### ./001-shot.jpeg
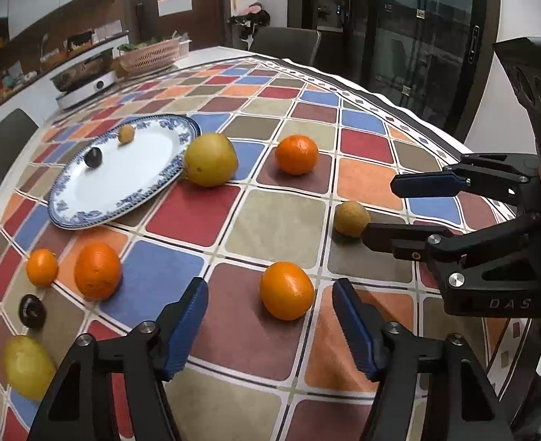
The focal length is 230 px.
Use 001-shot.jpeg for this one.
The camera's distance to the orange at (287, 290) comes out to 0.120 m.
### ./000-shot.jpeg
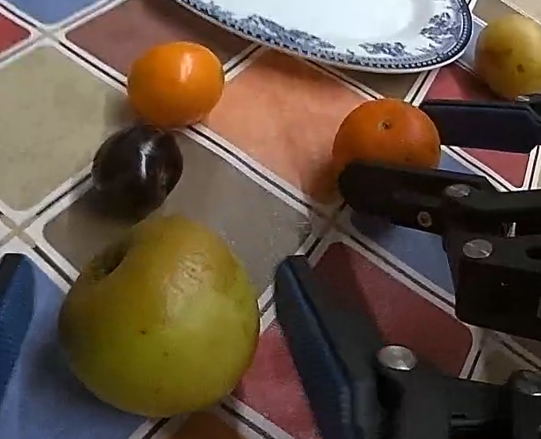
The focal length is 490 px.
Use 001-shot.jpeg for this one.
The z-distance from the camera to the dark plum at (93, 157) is 0.232 m.
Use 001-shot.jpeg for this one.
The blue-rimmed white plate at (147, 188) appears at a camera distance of 0.195 m.
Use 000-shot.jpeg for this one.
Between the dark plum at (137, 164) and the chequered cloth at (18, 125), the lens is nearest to the dark plum.
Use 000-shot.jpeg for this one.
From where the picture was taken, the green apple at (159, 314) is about 0.095 m away.
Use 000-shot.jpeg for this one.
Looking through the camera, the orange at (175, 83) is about 0.162 m away.
